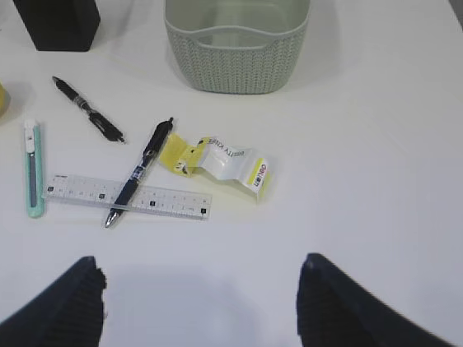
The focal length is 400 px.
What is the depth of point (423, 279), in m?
0.34
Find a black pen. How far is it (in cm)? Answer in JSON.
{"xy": [110, 131], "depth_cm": 44.7}
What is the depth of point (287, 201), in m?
0.39
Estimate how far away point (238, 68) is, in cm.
43.1
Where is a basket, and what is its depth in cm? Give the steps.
Location: (233, 45)
Opposite edges: (171, 47), (301, 47)
Size in the image = 301 − 171 = 130 px
Real size ≈ 13.6 cm
Depth = focal length × real size / size in the image = 400 × 13.6 / 130 = 41.8 cm
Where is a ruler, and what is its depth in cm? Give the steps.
Location: (72, 189)
Opposite edges: (45, 186), (210, 207)
Size in the image = √((210 − 45)² + (207 − 186)²) = 166 px
Real size ≈ 16.3 cm
Depth = focal length × real size / size in the image = 400 × 16.3 / 166 = 39.3 cm
